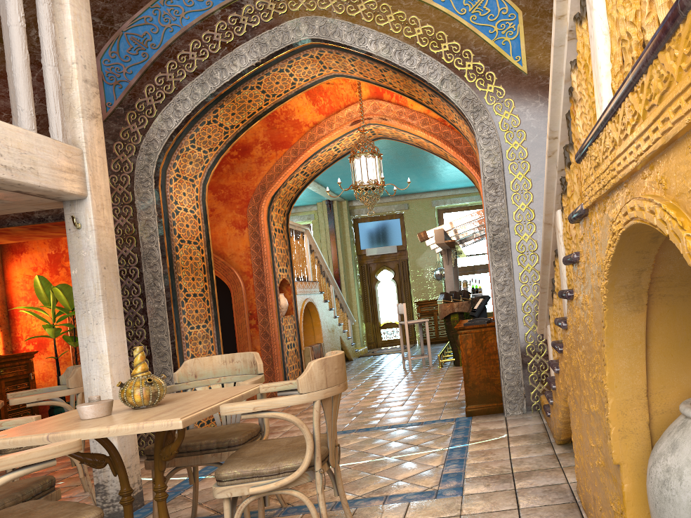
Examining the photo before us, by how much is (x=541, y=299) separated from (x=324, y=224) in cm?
1333

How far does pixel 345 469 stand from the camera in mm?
5258

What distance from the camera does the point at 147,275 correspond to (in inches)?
288

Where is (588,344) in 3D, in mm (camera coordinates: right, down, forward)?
(1159, 408, 2701)

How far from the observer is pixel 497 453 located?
4.92m

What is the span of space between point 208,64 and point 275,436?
14.0 ft

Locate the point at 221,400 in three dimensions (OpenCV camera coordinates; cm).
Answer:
(-64, 77, 343)

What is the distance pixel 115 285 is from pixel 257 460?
2526mm

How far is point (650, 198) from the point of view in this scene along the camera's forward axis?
1398mm

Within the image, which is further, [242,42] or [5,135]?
[242,42]

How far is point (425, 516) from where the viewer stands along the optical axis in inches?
150

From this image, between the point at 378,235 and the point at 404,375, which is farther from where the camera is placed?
the point at 378,235

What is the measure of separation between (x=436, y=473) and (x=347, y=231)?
13.5 meters

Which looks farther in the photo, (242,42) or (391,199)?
(391,199)

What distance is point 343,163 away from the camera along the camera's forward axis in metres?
13.3

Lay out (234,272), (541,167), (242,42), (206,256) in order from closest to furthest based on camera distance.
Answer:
(541,167), (242,42), (206,256), (234,272)

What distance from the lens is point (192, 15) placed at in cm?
744

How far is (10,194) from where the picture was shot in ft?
16.0

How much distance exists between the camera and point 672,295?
6.69 ft

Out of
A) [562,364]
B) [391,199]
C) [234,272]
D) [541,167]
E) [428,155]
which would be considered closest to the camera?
[562,364]

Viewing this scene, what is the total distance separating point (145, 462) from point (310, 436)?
59.7 inches

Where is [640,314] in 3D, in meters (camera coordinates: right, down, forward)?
(1.10, 0.21, 2.07)

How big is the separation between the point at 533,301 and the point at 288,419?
3988mm
